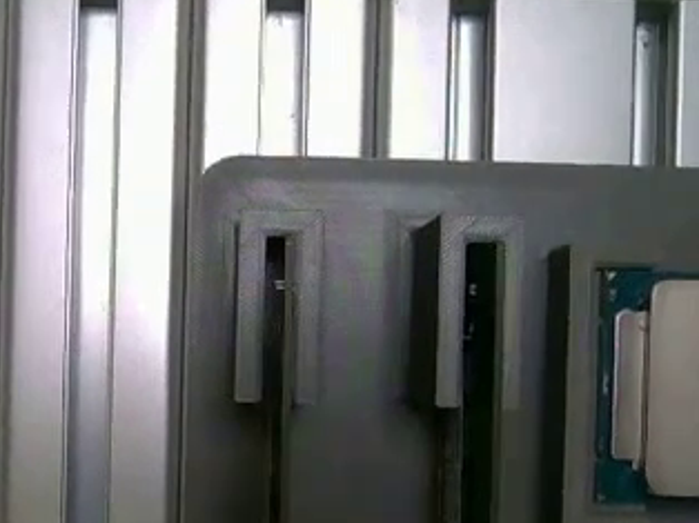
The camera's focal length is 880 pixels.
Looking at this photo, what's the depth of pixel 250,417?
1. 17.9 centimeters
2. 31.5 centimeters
1.
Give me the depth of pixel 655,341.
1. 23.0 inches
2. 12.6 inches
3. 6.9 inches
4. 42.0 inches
3.
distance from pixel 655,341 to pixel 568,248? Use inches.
0.9 inches.
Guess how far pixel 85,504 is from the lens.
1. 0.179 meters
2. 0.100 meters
1.
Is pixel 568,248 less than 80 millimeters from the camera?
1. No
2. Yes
1.
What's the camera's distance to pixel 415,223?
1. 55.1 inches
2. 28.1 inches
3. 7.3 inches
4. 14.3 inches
3.
